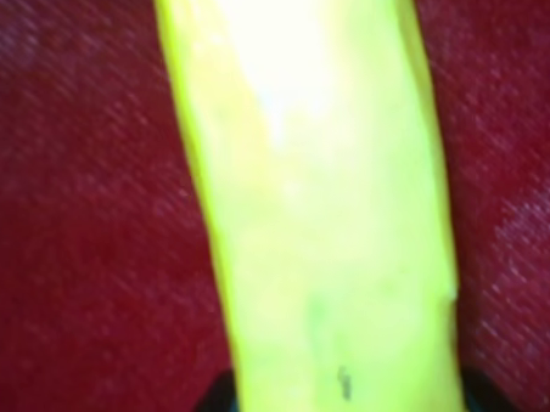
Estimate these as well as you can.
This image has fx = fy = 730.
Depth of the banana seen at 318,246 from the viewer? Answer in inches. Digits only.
3.6
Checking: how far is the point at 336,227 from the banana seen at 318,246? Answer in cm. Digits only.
0.3
